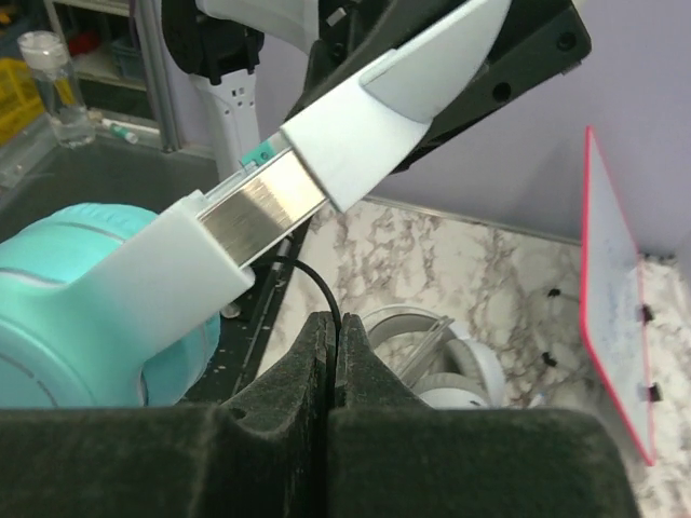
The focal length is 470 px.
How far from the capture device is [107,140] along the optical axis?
0.95 meters

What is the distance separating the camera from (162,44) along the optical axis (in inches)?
31.97

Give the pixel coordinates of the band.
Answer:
[258,212]

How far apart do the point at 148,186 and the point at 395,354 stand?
1.811 feet

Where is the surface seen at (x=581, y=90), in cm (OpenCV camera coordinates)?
(37.8, -27.1, 73.8)

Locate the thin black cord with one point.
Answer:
(312,275)

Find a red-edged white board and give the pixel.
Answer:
(614, 291)

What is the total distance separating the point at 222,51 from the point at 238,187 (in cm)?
44.7

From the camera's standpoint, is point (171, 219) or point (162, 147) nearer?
point (171, 219)

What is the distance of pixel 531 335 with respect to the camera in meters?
0.75

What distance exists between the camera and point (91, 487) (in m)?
0.03

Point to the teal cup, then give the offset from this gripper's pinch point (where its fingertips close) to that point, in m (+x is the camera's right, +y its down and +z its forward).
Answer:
(58, 312), offset (-0.074, -0.006, -0.025)

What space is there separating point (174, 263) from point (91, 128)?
984 mm

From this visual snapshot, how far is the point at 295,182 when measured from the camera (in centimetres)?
12.6

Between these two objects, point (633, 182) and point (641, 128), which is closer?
point (641, 128)

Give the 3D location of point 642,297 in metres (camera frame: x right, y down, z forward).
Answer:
(0.539, 0.069, 0.829)

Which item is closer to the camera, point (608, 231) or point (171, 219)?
point (171, 219)

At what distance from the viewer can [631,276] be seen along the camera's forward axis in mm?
758

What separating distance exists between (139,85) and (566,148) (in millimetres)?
2425

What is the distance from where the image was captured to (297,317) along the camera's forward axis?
726mm

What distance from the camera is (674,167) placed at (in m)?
0.80
